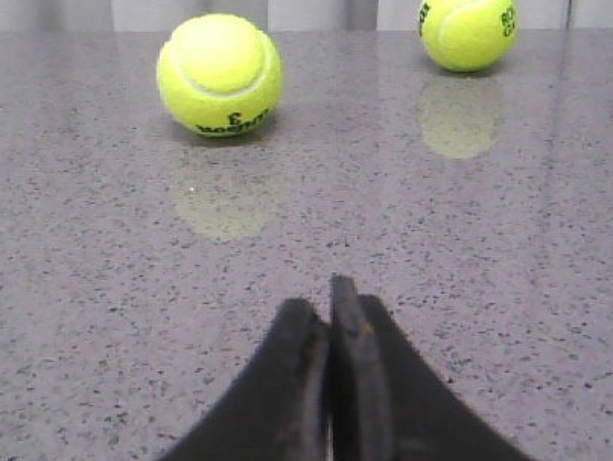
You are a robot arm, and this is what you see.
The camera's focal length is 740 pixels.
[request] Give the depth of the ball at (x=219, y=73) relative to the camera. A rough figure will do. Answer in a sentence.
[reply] I'd say 381 mm.
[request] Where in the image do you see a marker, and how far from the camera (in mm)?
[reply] This image doesn't seem to have a marker in it.
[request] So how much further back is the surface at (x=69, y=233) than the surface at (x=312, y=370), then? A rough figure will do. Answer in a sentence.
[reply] It's 227 mm deeper.
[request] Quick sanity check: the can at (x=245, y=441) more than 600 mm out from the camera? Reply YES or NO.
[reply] I can't answer that: there isn't a can in the photo.
